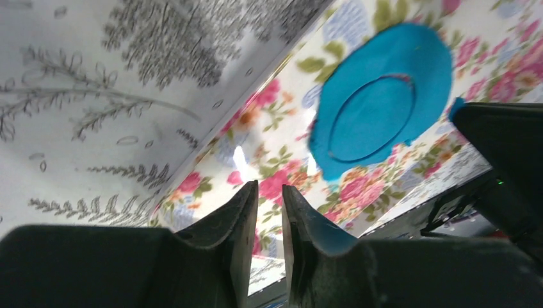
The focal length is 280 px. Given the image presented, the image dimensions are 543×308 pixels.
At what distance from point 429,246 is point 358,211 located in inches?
10.03

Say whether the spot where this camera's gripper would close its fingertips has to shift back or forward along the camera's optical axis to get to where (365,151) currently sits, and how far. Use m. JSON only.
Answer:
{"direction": "forward", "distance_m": 0.052}

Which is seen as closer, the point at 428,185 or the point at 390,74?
the point at 390,74

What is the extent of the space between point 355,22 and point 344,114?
0.170 feet

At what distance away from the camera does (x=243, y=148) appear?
154 millimetres

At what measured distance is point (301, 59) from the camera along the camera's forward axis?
133mm

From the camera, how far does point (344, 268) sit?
1.54 inches

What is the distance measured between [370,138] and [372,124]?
0.044 feet

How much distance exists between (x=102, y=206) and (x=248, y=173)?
80 millimetres

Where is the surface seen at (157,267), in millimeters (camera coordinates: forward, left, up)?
(34, 14, -14)

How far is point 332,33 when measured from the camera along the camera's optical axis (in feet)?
0.430

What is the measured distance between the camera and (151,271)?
0.033 meters

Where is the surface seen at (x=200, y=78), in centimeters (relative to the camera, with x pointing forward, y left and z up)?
(12.0, 3.2, 3.4)

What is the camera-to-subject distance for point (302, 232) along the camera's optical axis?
8.1 cm

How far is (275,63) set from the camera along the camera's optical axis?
12.9 cm

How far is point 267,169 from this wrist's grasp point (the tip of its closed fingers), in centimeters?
2.7

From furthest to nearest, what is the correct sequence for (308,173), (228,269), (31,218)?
(308,173) → (31,218) → (228,269)

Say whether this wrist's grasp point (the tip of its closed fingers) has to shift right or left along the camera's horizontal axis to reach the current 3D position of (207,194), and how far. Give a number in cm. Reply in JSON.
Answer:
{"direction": "left", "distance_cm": 3.7}

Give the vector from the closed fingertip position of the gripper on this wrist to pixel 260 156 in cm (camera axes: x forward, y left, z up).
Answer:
(1.4, 0.5, 1.9)

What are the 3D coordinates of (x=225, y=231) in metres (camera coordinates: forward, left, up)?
(0.082, 0.014, -0.022)

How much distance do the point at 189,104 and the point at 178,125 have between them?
1.2 cm

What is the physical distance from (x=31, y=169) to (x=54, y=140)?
0.017 meters

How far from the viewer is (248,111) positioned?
14.0 centimetres

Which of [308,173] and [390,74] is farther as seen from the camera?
[308,173]

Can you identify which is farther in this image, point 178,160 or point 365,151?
point 365,151

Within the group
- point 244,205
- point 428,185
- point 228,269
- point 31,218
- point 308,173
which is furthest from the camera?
point 428,185

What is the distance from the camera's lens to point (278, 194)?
196 mm
